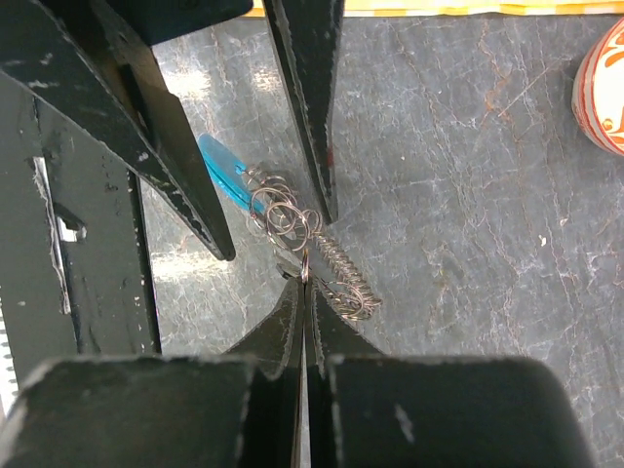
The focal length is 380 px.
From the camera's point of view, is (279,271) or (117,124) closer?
(117,124)

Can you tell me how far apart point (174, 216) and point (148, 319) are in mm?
90

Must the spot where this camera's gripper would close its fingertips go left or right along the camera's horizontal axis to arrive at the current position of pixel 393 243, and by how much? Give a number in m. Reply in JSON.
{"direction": "right", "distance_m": 0.075}

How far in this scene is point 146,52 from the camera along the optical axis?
0.388ft

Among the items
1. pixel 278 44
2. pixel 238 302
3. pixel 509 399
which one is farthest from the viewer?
pixel 238 302

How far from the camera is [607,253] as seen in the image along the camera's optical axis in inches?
14.06

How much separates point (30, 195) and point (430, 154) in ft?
1.065

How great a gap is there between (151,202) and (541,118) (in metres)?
0.341

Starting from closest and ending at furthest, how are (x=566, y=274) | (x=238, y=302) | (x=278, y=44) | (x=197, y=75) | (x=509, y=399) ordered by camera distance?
1. (x=509, y=399)
2. (x=278, y=44)
3. (x=197, y=75)
4. (x=238, y=302)
5. (x=566, y=274)

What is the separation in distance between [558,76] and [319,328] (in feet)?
1.162

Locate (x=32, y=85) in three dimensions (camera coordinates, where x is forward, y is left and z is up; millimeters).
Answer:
(80, 59, 32)

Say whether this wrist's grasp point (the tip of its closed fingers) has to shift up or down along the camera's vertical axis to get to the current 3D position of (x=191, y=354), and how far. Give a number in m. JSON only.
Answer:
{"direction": "down", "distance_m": 0.083}

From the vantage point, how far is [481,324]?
0.354 meters

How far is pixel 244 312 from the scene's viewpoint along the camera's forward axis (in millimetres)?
329

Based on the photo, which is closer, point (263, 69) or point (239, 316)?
point (263, 69)

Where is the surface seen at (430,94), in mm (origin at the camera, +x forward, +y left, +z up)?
(319, -101, 118)

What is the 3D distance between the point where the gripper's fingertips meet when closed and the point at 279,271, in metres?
0.180

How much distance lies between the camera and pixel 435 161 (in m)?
0.327

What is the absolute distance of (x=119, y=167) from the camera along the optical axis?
30.2 cm

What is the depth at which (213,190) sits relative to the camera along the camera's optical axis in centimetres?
13.6

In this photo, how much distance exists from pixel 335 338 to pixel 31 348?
0.331m

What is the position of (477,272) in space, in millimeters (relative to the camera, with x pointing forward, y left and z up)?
(346, -152, -34)

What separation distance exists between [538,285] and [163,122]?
364mm

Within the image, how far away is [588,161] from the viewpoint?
0.342 meters

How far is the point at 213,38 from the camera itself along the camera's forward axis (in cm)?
29.5

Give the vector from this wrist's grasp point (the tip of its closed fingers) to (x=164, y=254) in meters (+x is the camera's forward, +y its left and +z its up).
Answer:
(0.166, 0.119, 0.004)

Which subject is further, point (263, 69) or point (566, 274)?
point (566, 274)
